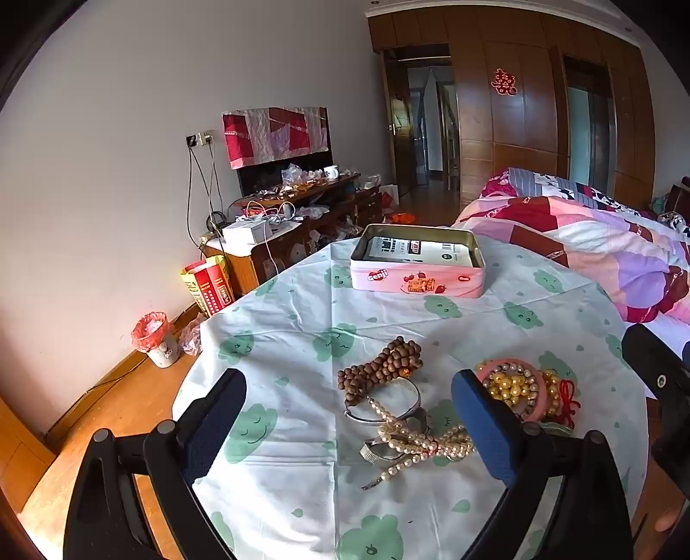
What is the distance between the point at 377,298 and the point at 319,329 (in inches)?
3.76

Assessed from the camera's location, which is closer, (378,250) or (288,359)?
(288,359)

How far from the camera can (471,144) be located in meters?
2.42

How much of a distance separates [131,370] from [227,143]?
1390 millimetres

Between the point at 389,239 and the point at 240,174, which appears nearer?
the point at 389,239

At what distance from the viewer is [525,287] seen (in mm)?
345

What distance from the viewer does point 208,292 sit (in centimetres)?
124.4

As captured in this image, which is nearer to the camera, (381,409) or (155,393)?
(381,409)

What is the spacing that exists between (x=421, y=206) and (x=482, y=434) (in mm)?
3141

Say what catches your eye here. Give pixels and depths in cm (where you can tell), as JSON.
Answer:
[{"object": "silver bangle", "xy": [388, 409]}, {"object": "open pink biscuit tin", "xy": [416, 267], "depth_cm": 34.7}, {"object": "tangled pearl strand", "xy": [423, 440]}]

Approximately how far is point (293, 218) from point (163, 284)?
0.82 m

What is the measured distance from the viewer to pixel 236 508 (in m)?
0.14

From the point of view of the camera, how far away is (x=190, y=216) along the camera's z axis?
1245 millimetres

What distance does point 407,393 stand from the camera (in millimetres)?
235

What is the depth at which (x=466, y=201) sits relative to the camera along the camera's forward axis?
2835 millimetres

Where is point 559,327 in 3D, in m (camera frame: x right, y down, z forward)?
(0.275, 0.039, 0.261)

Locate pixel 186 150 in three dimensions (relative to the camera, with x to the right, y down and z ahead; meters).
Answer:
(-0.891, -0.807, 1.099)

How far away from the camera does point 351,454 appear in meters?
0.18
